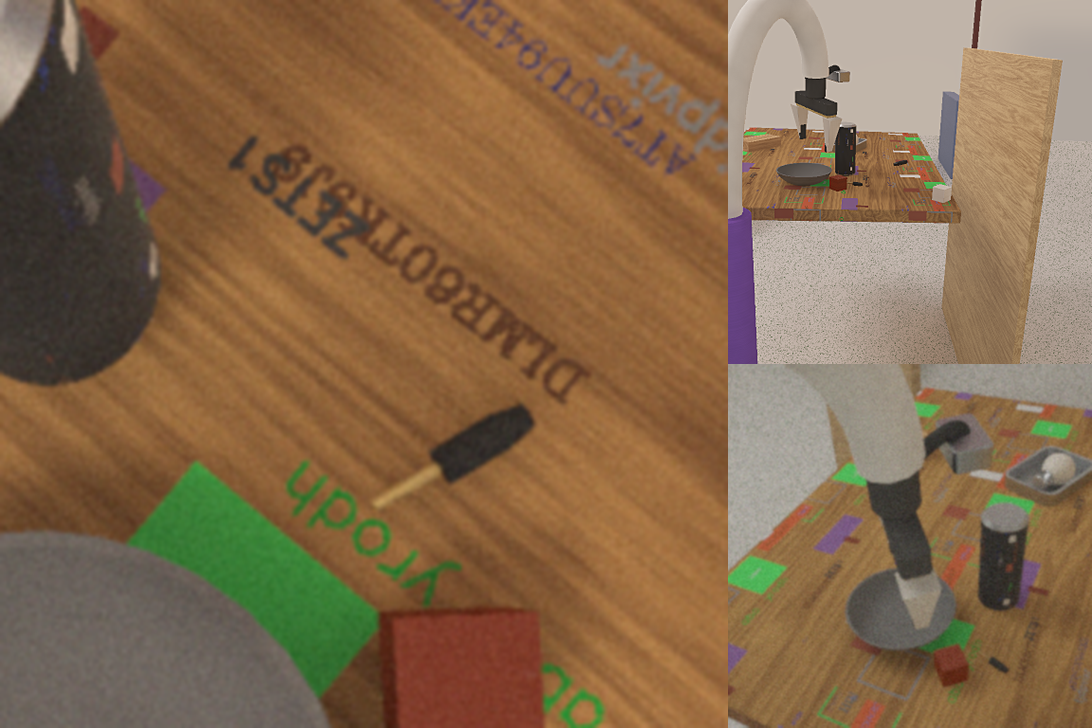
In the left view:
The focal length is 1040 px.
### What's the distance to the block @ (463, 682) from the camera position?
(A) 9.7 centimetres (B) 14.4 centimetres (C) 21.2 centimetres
(C) 21.2 centimetres

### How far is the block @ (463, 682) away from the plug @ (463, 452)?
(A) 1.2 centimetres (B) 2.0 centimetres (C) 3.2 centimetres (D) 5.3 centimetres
(D) 5.3 centimetres

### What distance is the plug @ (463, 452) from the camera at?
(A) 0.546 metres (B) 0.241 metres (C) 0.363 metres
(B) 0.241 metres

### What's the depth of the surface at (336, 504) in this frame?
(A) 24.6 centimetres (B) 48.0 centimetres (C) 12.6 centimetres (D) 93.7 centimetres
(A) 24.6 centimetres

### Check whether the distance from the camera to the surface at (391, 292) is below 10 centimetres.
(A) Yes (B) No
(B) No

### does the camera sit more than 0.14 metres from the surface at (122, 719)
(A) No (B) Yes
(B) Yes

